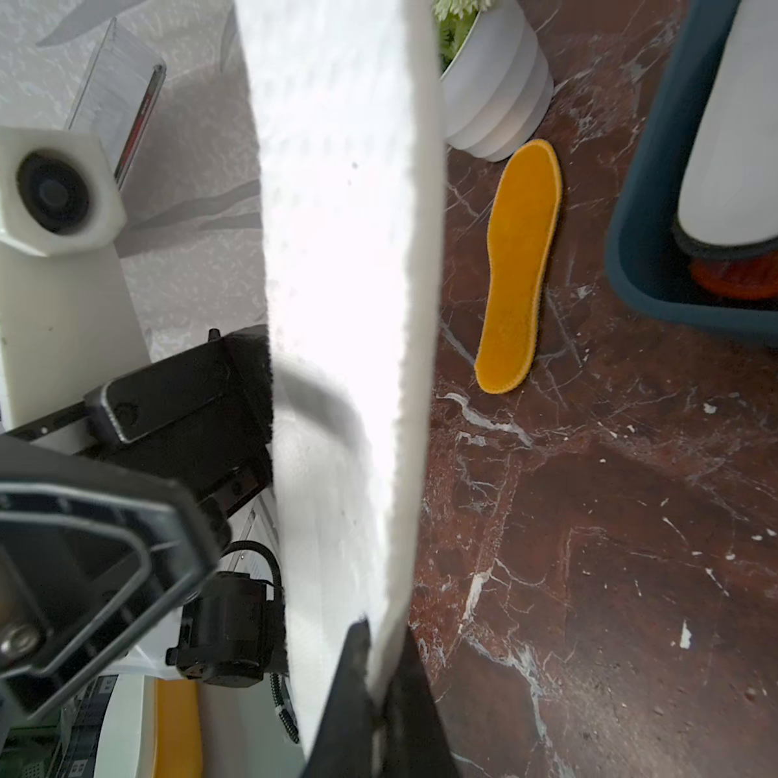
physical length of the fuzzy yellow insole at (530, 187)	236 millimetres.
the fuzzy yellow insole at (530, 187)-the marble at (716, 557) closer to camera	The marble.
